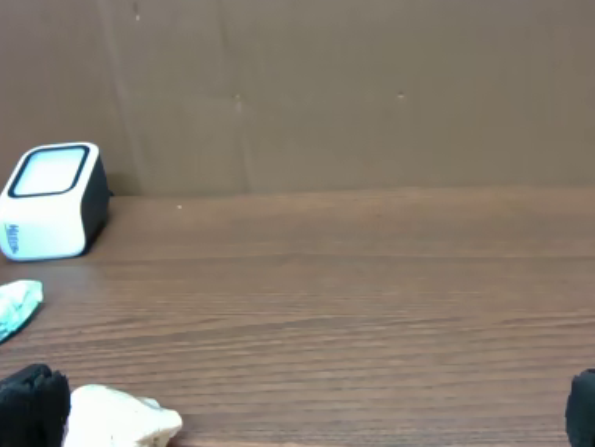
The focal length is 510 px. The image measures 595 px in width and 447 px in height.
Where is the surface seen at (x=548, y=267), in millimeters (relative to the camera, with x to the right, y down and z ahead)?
(221, 39, 435)

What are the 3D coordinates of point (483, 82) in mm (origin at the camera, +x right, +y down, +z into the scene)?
(207, -157, 549)

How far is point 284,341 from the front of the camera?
1.275 feet

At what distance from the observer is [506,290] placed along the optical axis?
16.22 inches

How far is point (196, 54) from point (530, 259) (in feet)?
1.376

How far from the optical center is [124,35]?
0.586 m

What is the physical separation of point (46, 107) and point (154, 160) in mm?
147

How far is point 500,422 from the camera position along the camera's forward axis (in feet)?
0.986

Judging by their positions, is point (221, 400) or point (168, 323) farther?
point (168, 323)

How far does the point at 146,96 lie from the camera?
61.6cm

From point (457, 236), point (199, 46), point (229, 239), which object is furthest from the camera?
point (199, 46)

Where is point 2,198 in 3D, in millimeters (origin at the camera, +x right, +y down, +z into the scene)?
(-301, -26, 535)

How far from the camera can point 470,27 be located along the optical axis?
1.725ft

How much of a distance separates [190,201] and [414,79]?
1.010ft

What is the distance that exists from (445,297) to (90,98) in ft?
1.581

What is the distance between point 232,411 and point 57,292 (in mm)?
244

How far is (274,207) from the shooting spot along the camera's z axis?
0.603 meters

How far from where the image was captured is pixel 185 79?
0.599 metres

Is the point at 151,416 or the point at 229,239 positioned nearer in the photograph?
the point at 151,416

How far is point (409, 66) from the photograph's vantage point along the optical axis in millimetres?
554

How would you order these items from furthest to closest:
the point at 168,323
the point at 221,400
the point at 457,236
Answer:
the point at 457,236 → the point at 168,323 → the point at 221,400

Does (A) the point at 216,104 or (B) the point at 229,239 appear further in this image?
(A) the point at 216,104

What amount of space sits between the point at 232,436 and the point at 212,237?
0.871 ft
